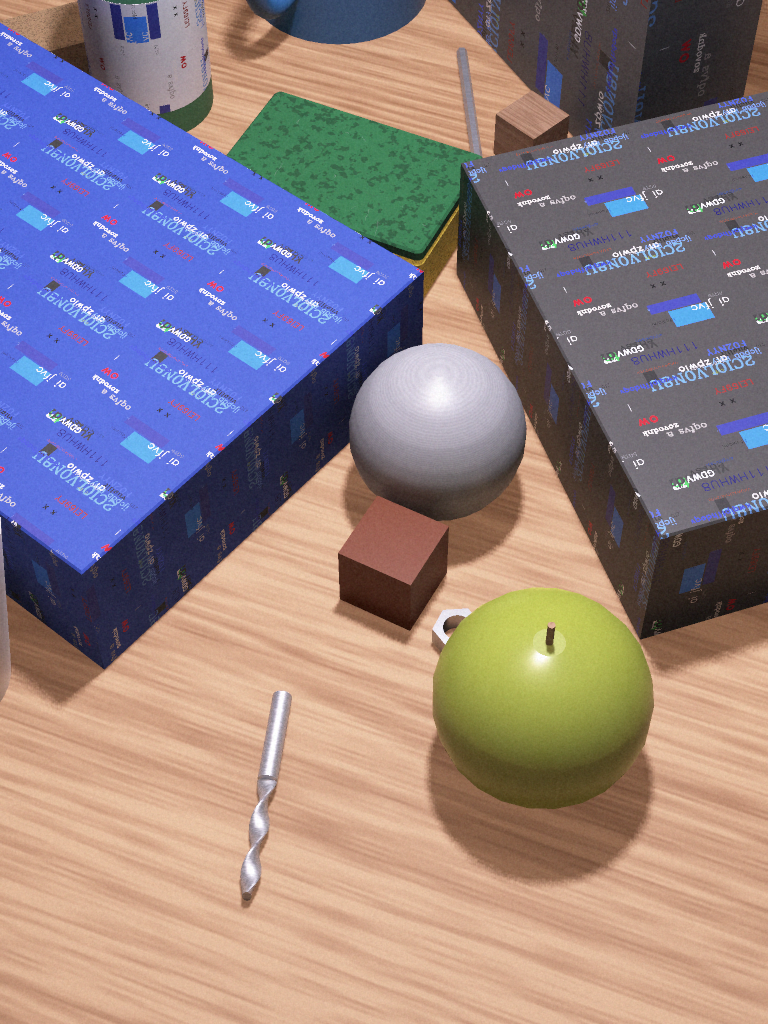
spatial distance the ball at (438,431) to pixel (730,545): 11.0cm.
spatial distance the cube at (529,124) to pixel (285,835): 34.9cm.
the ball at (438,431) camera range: 64.4cm.
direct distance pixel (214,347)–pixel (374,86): 23.6cm.
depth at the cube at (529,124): 79.6cm.
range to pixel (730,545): 62.9cm.
